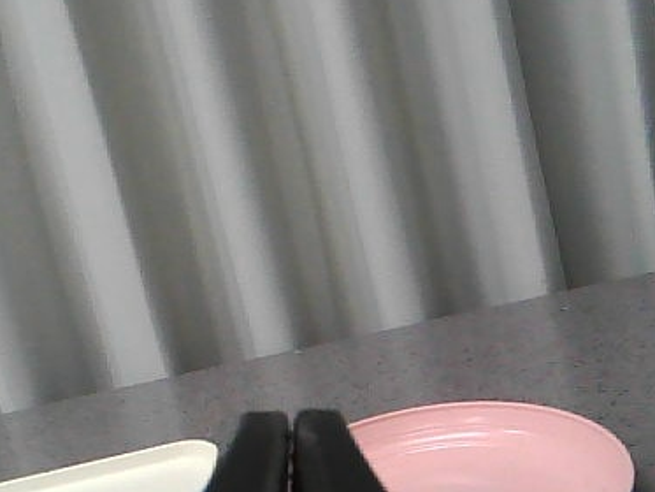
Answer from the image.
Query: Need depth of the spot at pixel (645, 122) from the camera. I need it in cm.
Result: 81.0 cm
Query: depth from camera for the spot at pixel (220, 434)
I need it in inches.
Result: 25.3 in
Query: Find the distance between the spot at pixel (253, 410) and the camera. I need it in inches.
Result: 26.7 in
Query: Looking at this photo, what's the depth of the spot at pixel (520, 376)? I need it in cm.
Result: 61.8 cm
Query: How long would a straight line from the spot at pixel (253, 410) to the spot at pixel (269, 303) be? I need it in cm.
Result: 16.2 cm
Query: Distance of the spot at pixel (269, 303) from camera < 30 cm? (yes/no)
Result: no
